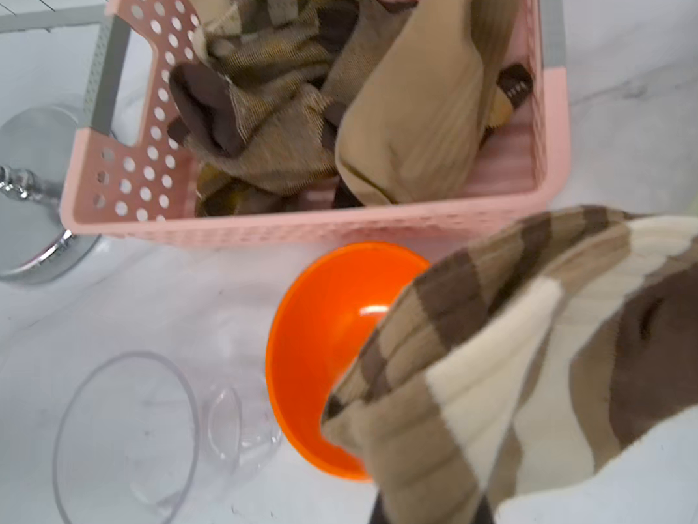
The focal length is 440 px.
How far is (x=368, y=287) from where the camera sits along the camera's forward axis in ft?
0.861

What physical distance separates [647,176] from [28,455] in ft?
1.557

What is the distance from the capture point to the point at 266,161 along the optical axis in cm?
29.7

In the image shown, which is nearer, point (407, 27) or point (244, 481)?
point (407, 27)

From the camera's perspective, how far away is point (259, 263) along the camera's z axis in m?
0.337

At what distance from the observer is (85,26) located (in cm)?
47.3

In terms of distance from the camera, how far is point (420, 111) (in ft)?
0.798

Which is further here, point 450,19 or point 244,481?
point 244,481

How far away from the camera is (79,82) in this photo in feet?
1.498

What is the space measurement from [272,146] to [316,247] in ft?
0.234

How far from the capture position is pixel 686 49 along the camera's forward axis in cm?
24.0

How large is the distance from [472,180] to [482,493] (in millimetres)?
238

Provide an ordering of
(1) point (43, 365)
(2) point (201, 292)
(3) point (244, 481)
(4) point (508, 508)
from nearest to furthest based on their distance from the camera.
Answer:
(4) point (508, 508) → (3) point (244, 481) → (2) point (201, 292) → (1) point (43, 365)

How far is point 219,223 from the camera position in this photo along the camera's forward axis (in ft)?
0.892

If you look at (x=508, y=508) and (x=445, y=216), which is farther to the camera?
(x=508, y=508)

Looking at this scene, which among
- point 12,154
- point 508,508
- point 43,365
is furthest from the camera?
point 12,154

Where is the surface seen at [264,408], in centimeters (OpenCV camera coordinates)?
(-5.2, 8.7, 30.7)

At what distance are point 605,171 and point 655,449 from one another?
0.496 ft

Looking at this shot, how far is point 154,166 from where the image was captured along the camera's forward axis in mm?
345

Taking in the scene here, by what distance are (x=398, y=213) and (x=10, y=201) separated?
35.9 cm

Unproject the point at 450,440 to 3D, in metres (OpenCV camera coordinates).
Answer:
(0.015, 0.024, 0.064)

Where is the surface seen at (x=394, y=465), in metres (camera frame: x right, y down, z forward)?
(0.007, 0.027, 0.065)

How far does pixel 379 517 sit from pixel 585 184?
0.795ft
